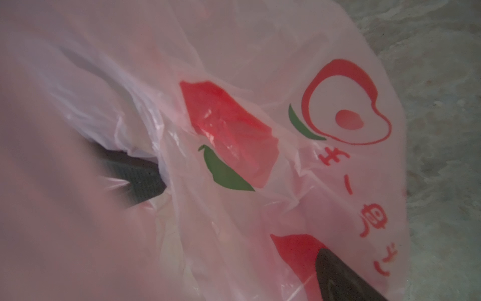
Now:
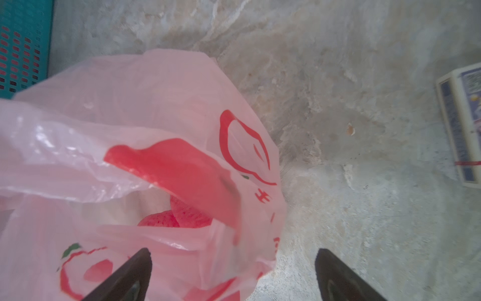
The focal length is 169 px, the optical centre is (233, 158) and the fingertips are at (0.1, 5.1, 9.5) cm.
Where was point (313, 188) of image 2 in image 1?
[458, 243]
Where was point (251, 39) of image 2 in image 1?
[450, 40]
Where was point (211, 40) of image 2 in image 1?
[391, 20]
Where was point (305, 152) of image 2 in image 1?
[466, 199]
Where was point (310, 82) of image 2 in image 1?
out of view
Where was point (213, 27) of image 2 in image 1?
[400, 6]
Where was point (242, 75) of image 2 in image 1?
[418, 78]
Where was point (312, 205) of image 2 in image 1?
[447, 260]
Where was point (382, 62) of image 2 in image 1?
out of view
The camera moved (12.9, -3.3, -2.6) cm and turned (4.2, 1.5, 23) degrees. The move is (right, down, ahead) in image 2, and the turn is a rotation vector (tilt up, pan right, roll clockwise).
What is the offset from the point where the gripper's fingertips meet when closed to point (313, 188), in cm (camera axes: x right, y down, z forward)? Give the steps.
Match in image 1: (458, 243)
Lens distortion: small
Corrected for the turn = (458, 243) rotated by (-4.2, -1.5, -23) degrees = (467, 161)
Parallax in x = 467 - 313 = 154 px
Pixels from centre = 467 - 233 = 234 px
Depth = (focal length * move right - pixels from centre * move ahead) / parallax = (169 * 12.9 - 234 * (-2.6)) / 154 = (2180.1 - (-608.4)) / 154 = 2788.5 / 154 = 18.1 cm
Right of the camera = (x - centre x) * depth / focal length = (313 - 233) * 18.1 / 169 = 8.6 cm
Down from the camera = (y - centre y) * depth / focal length = (188 - 158) * 18.1 / 169 = 3.2 cm
From the fingertips = (right, down, depth) - fingertips = (8.6, 3.2, 18.1) - (0.1, 5.1, 9.5) = (8.5, -1.9, 8.6) cm
Would closing now pinch that exact spot? no
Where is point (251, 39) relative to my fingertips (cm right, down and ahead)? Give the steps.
Match in image 1: (450, 40)
Lens distortion: small
Corrected for the turn = (450, 40) rotated by (-4.2, -1.5, -23) degrees = (372, -6)
Parallax in x = 372 - 251 = 121 px
Pixels from centre = 372 - 233 = 139 px
Depth = (focal length * move right - pixels from centre * move ahead) / parallax = (169 * 12.9 - 139 * (-2.6)) / 121 = (2180.1 - (-361.4)) / 121 = 2541.5 / 121 = 21.0 cm
Right of the camera ≈ 2.2 cm
Down from the camera ≈ -13.8 cm
From the fingertips = (right, down, depth) - fingertips = (2.2, -13.8, 21.0) - (0.1, 5.1, 9.5) = (2.1, -18.9, 11.5) cm
Would closing now pinch that exact spot? no
